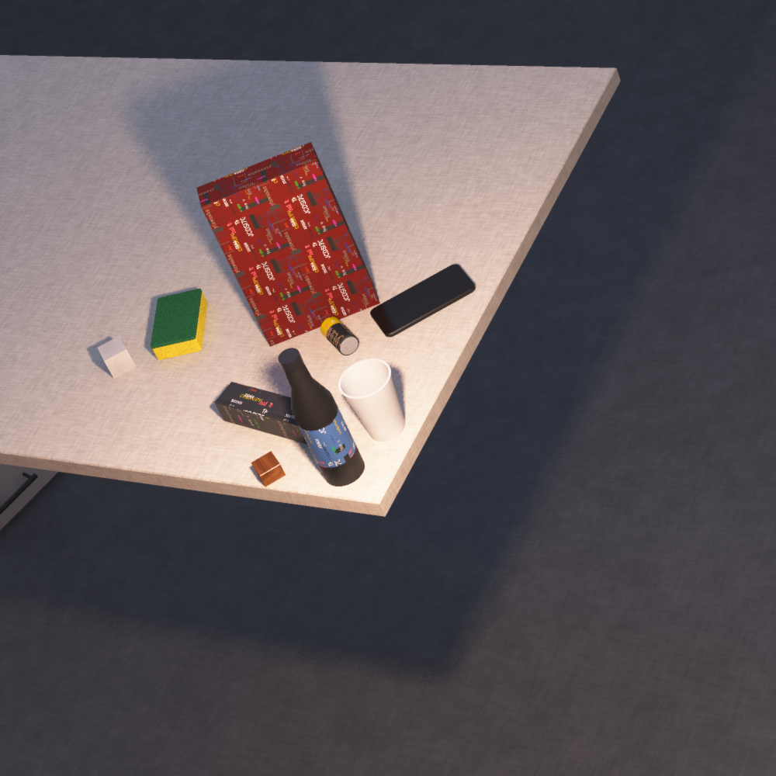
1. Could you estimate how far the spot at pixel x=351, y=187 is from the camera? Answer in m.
~3.66 m
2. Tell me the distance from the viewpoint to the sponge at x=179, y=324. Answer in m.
~3.50 m
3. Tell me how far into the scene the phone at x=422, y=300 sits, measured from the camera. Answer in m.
~3.40 m
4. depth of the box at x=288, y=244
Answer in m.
~3.33 m
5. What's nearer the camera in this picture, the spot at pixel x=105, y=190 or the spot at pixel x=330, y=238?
The spot at pixel x=330, y=238
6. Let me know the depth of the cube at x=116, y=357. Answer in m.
~3.49 m
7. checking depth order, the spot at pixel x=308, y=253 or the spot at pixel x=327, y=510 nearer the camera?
The spot at pixel x=308, y=253
